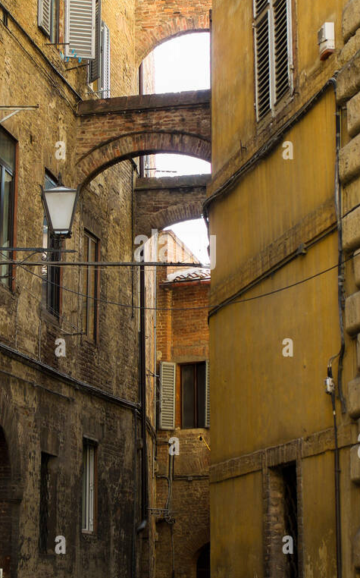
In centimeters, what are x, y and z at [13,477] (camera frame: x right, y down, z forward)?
(-217, 245, 1526)

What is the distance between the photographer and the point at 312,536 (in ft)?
30.3

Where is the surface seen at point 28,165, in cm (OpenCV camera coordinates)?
(-215, -174, 1659)

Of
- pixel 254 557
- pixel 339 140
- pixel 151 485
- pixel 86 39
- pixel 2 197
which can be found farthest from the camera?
pixel 151 485

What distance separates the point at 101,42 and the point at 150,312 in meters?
6.88

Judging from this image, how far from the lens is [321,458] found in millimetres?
9079

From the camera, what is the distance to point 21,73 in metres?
16.4

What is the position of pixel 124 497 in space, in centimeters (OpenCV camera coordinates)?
(-101, 382, 2145)

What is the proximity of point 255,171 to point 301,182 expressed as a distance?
1599mm

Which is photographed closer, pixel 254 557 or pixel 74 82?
pixel 254 557

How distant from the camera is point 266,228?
36.3ft

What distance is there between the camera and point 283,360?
10248 millimetres

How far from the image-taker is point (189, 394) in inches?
1041

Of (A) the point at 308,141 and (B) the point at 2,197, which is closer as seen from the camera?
(A) the point at 308,141

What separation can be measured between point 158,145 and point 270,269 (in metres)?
8.73

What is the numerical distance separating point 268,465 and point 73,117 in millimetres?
10010

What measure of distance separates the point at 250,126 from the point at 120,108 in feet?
24.9

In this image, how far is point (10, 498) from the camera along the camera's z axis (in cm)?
1521

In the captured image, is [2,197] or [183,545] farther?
[183,545]

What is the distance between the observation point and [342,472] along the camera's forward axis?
8533 mm

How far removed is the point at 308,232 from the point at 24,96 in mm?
7965

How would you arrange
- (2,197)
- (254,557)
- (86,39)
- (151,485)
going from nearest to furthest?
(254,557)
(2,197)
(86,39)
(151,485)

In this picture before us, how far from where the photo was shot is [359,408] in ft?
26.3
